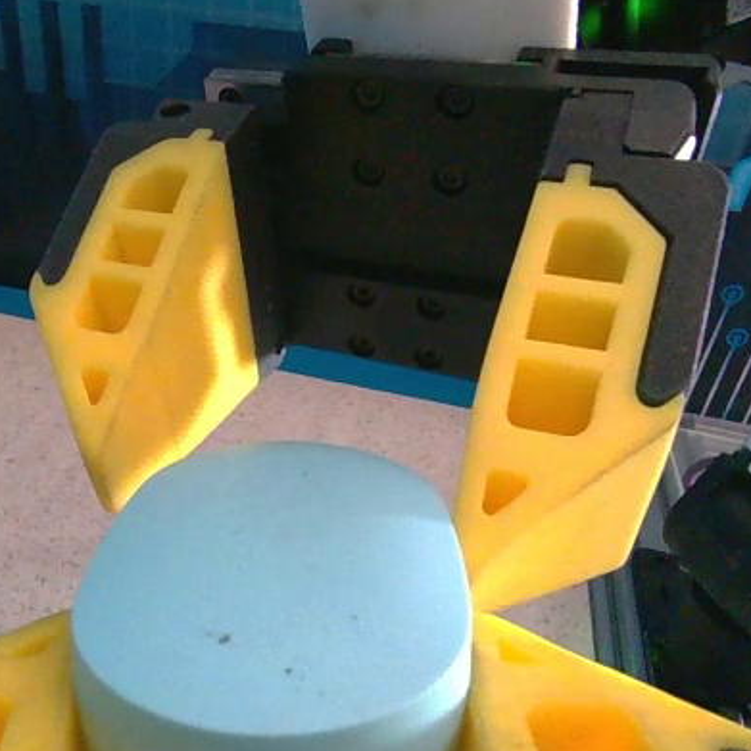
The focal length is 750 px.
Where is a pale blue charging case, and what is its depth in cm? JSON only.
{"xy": [275, 621], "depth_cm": 6.5}
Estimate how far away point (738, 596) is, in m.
0.374
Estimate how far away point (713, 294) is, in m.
0.642
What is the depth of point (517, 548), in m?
0.092
